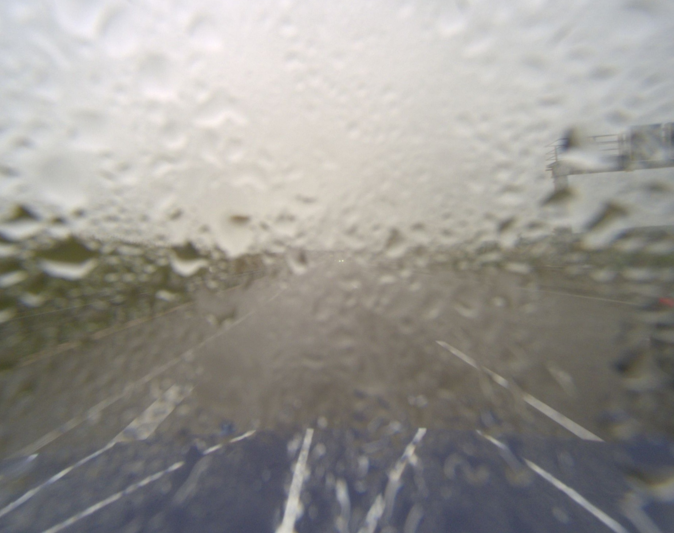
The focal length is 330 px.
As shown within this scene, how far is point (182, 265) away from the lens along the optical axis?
70.2 ft

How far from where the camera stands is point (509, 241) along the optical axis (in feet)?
10.3

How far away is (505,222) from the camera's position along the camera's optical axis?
301 centimetres

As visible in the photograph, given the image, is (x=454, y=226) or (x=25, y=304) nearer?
(x=454, y=226)

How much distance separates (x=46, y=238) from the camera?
14576mm

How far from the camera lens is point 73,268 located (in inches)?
549

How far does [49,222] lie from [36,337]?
13.1 m

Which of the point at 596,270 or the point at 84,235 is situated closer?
the point at 596,270

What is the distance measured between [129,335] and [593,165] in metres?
19.4

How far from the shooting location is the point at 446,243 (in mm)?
3193

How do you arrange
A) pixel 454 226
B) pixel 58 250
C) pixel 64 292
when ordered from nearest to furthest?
pixel 454 226, pixel 64 292, pixel 58 250

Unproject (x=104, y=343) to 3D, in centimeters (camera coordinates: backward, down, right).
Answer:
(-669, 165, -497)

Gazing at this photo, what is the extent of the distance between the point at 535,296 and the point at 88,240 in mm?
20951

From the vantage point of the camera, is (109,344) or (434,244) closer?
(434,244)

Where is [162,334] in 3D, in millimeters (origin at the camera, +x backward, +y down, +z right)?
(-7461, 1597, -4126)

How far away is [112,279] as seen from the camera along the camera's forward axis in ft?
49.8

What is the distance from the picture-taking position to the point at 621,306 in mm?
3999

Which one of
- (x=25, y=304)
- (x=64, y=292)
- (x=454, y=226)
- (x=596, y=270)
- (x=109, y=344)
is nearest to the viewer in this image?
(x=454, y=226)

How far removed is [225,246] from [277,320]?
39620mm

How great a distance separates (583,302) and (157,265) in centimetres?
2192

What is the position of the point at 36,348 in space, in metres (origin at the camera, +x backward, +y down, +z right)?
(-6.47, 1.71, -6.33)

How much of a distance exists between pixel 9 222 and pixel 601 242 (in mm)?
47233

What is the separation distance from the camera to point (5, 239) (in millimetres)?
12354
